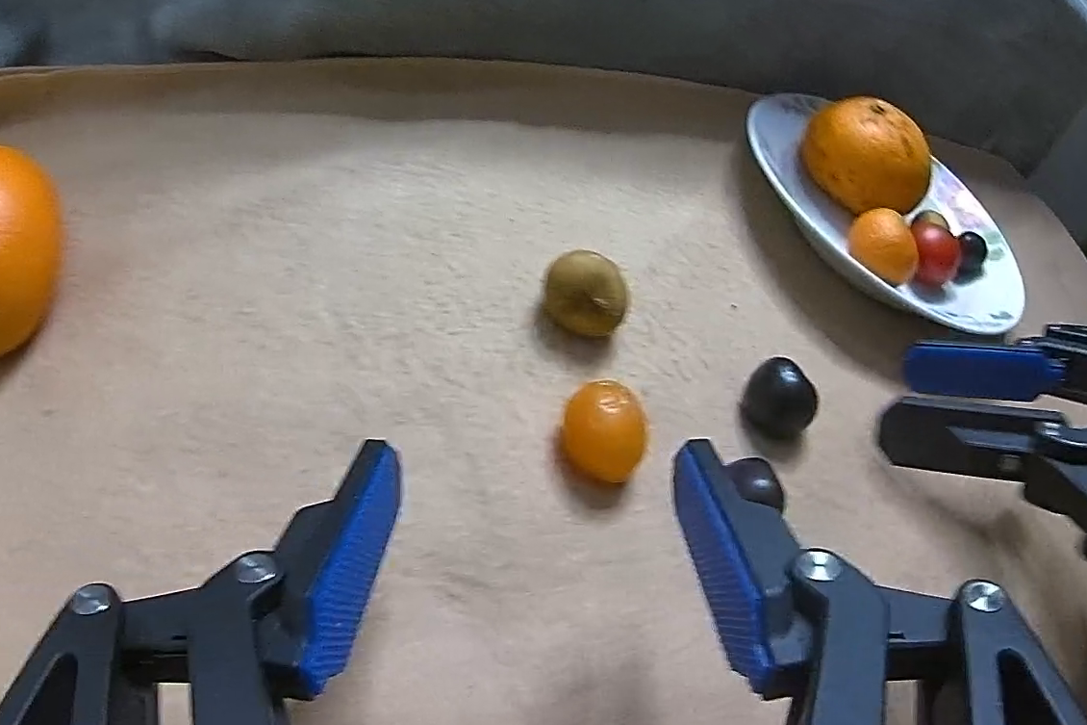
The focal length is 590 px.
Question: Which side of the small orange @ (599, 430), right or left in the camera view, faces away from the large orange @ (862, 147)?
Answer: left

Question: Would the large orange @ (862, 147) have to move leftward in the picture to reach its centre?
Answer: yes

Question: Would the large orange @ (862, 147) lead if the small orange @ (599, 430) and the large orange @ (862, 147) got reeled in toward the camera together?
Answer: no

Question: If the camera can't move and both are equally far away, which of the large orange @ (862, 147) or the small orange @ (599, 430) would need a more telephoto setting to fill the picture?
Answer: the small orange

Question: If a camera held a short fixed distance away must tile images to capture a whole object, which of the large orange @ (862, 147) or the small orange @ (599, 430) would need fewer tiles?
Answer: the small orange

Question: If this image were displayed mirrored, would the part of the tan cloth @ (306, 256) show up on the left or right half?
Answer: right

